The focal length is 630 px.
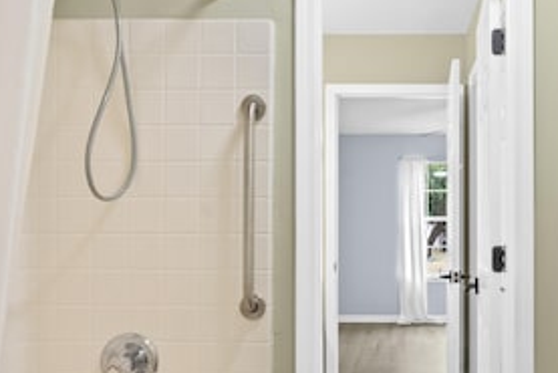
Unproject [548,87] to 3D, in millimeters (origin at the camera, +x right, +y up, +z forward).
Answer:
(859, 316, 1903)

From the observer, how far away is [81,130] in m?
2.18

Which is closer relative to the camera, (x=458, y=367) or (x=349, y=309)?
(x=458, y=367)

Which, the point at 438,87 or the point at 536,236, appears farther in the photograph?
the point at 438,87

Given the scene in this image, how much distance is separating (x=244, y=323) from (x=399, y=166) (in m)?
6.44

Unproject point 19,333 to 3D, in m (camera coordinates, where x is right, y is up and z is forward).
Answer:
(-0.78, -0.46, 2.08)

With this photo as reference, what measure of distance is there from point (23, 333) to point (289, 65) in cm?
118

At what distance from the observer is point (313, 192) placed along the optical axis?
80.2 inches

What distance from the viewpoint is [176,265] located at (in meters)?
2.09

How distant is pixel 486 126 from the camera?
7.93 feet

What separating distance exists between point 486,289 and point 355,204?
608cm

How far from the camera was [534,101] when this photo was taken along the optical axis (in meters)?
1.91

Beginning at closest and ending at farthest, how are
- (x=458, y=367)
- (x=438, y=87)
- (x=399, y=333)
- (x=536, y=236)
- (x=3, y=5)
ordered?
1. (x=3, y=5)
2. (x=536, y=236)
3. (x=458, y=367)
4. (x=438, y=87)
5. (x=399, y=333)

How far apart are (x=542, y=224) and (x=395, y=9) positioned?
231 centimetres

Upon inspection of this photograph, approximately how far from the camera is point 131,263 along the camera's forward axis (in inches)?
83.3

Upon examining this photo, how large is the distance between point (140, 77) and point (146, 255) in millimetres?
568

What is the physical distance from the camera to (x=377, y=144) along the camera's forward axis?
27.2 ft

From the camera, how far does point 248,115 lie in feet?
6.65

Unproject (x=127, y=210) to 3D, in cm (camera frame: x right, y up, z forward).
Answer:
(-46, -8, 213)

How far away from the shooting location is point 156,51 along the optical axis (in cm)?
215

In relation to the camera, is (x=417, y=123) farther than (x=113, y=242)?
Yes

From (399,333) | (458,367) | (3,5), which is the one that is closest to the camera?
(3,5)

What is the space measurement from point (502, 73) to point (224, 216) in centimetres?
105
